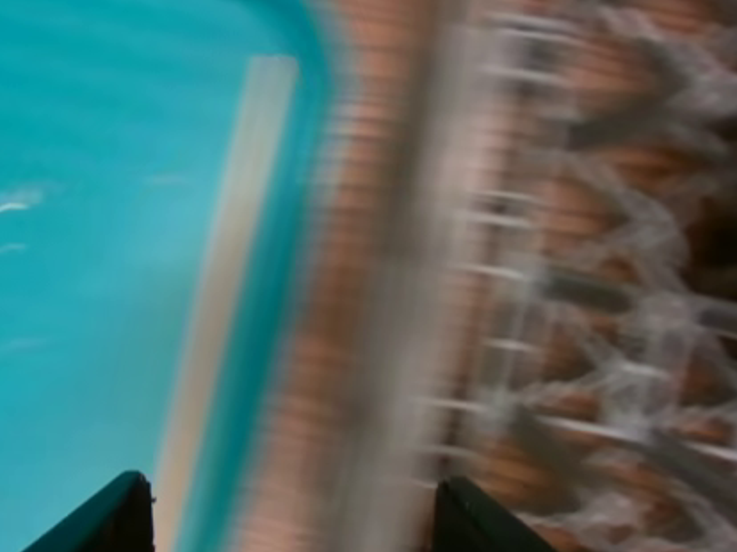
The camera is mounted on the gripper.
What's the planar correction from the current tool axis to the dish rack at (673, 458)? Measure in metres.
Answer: 0.147 right, 0.078 down
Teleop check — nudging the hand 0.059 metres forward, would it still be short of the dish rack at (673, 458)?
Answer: Yes
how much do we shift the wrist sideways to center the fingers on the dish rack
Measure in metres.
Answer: 0.147 right
